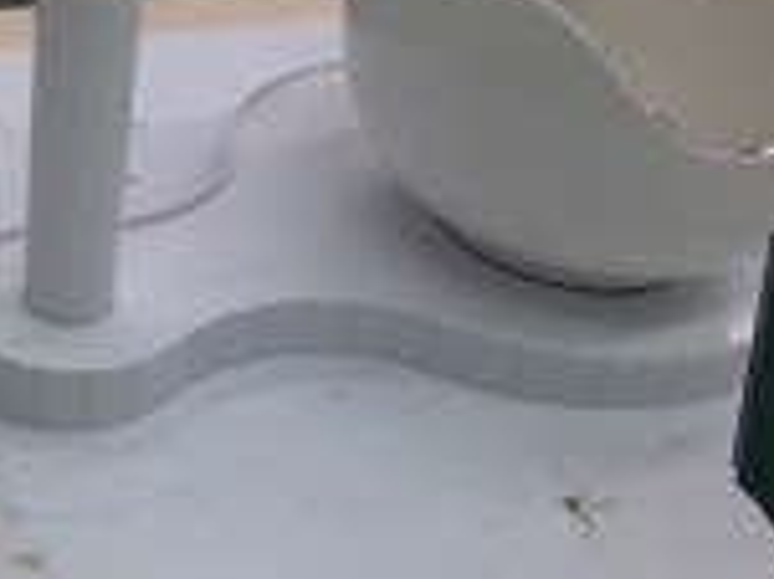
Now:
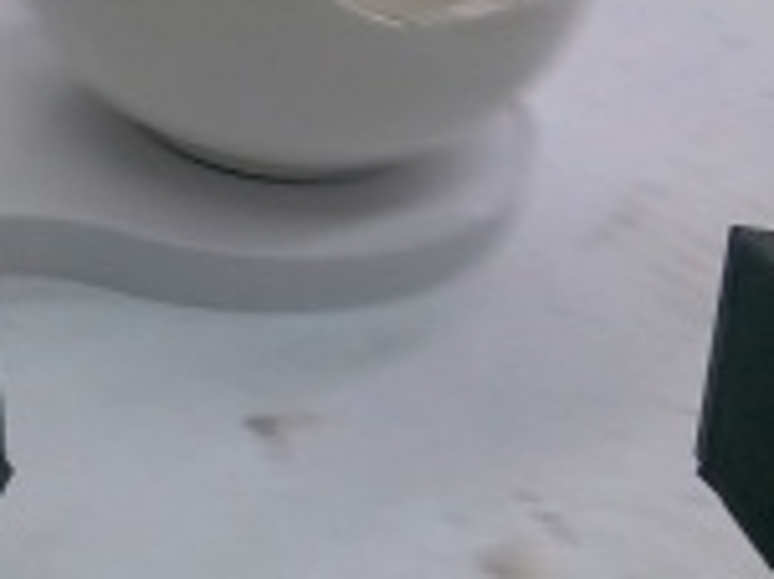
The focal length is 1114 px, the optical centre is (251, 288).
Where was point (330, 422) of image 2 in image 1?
[632, 508]
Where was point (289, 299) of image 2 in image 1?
[586, 395]
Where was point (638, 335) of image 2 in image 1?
out of view
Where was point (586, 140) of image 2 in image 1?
out of view
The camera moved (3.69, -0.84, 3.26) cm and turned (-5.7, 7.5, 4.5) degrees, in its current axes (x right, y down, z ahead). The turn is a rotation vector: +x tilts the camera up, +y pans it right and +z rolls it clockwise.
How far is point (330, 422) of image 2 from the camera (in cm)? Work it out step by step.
Match in image 1: (632, 508)
Lens distortion: small
With the camera's turn undone = (632, 508) rotated by (5.7, -7.5, -4.5) degrees = (482, 366)
Parallax in x = 482 − 330 = 152 px
Pixels from centre = 482 − 251 = 231 px
Depth = (focal length × move right − pixels from centre × move ahead) ÷ parallax = (1114 × 3.69 − 231 × 3.26) ÷ 152 = (4110.66 − 753.06) ÷ 152 = 3357.6 ÷ 152 = 22.1 cm
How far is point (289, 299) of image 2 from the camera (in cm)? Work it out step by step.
Match in image 1: (586, 395)
Lens distortion: small
With the camera's turn undone = (586, 395) rotated by (5.7, -7.5, -4.5) degrees = (434, 262)
Parallax in x = 434 − 289 = 145 px
Pixels from centre = 434 − 251 = 183 px
Depth = (focal length × move right − pixels from centre × move ahead) ÷ parallax = (1114 × 3.69 − 183 × 3.26) ÷ 145 = (4110.66 − 596.58) ÷ 145 = 3514.08 ÷ 145 = 24.2 cm
